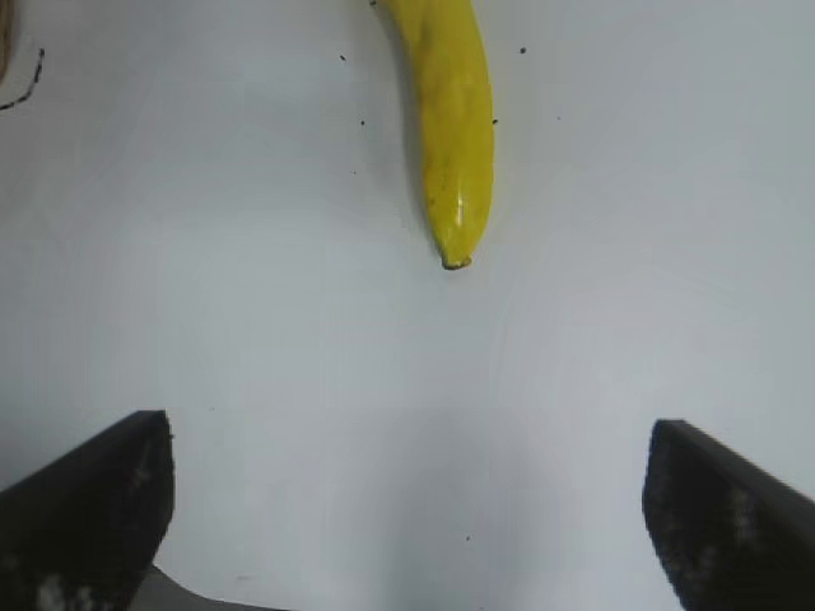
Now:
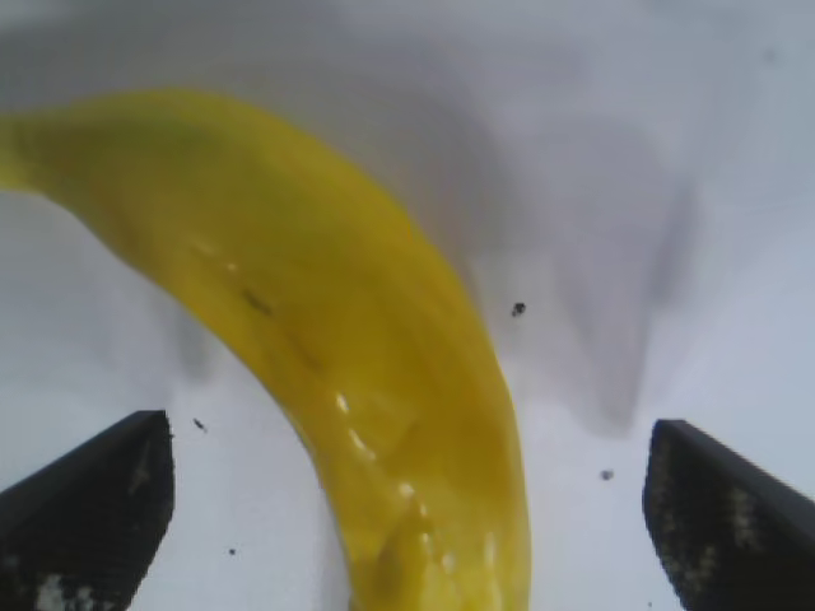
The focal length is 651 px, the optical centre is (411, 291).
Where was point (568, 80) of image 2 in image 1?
out of view
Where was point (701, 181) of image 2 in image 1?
out of view
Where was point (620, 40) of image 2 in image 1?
out of view
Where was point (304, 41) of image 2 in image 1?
out of view
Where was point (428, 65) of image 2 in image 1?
out of view
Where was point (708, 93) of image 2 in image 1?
out of view
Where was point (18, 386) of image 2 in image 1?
[272, 28]
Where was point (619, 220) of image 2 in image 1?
out of view
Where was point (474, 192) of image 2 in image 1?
out of view
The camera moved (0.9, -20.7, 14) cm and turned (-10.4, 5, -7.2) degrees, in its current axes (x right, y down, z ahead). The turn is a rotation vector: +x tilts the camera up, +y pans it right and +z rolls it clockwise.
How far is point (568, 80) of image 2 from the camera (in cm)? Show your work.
Same point in image 1: out of view, so can't triangulate
Estimated depth: about 11.7 cm
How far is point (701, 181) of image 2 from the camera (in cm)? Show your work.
Same point in image 1: out of view, so can't triangulate
Estimated depth: about 12.3 cm
